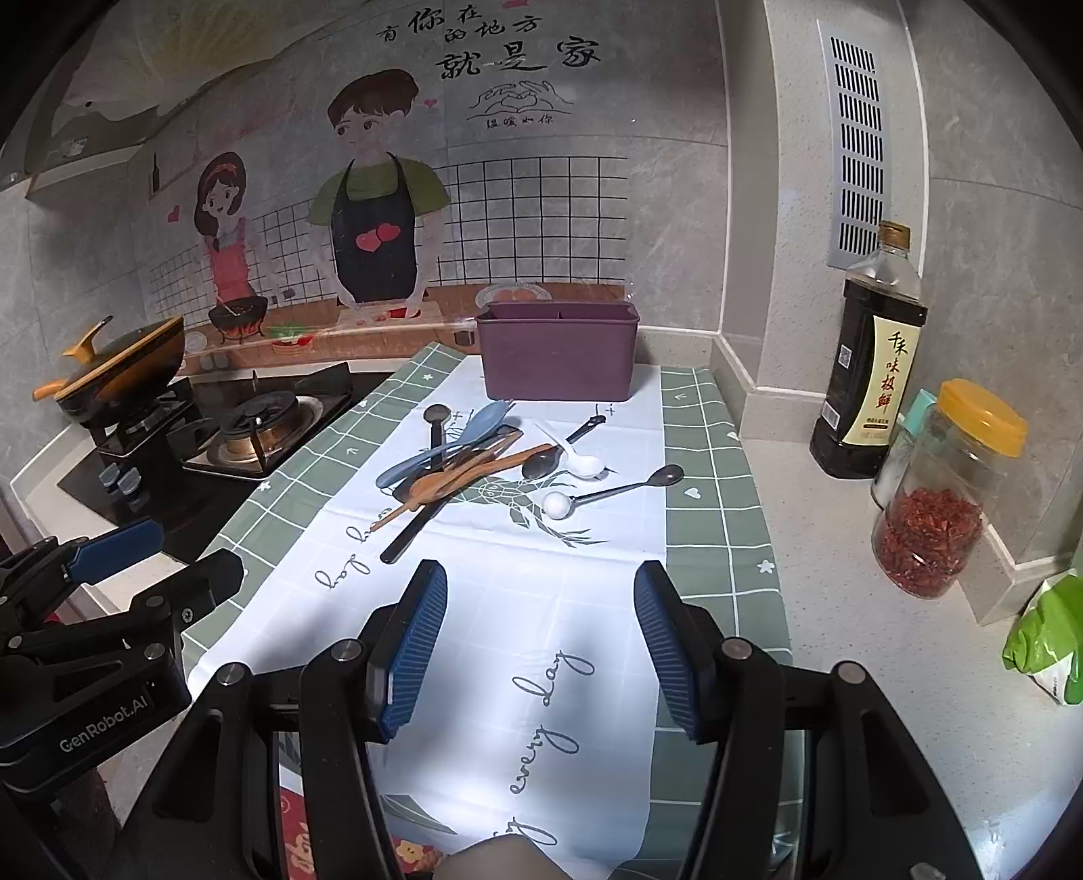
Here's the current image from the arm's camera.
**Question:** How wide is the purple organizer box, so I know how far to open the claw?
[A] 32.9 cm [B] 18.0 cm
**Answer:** B

